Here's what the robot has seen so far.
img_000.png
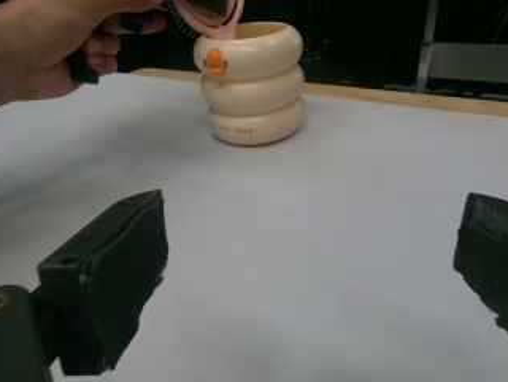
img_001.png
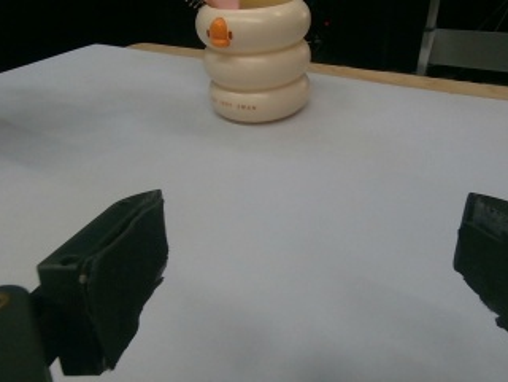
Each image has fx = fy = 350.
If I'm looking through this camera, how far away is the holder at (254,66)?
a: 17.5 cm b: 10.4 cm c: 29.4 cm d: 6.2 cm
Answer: c
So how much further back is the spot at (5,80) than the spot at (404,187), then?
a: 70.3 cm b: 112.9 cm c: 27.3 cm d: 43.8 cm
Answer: c
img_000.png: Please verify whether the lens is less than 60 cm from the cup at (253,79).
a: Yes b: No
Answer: a
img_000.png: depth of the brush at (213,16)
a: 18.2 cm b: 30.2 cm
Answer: b
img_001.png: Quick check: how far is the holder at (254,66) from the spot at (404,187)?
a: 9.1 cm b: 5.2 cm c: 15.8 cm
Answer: c
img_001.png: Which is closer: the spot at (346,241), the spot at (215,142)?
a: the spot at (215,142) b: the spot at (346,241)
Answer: b
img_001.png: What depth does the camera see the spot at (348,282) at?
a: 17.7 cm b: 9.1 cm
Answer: a
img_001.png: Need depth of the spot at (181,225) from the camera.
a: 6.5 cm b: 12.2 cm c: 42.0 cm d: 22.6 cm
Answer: d
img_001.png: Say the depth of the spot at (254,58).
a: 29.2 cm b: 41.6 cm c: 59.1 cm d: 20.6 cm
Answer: a
